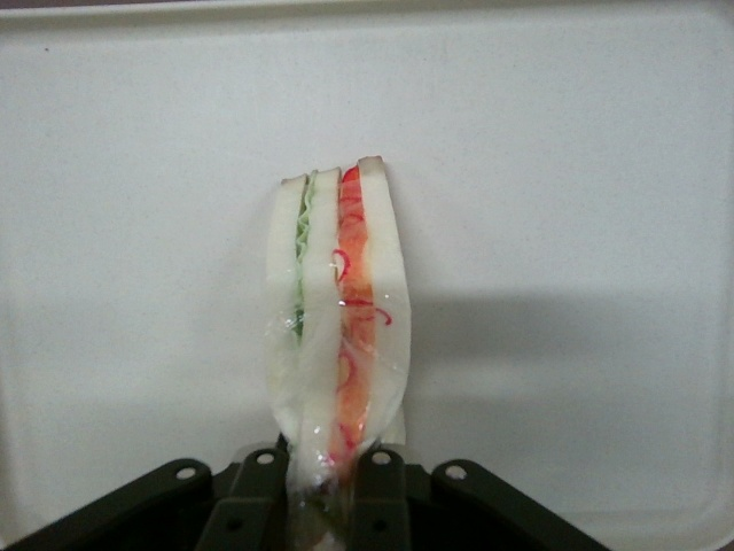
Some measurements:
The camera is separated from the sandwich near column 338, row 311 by 14cm.
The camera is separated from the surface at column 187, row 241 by 21cm.
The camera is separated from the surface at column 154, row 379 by 22cm.
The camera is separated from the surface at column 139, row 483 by 11cm.
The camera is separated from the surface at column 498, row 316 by 21cm.
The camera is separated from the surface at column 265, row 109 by 20cm.
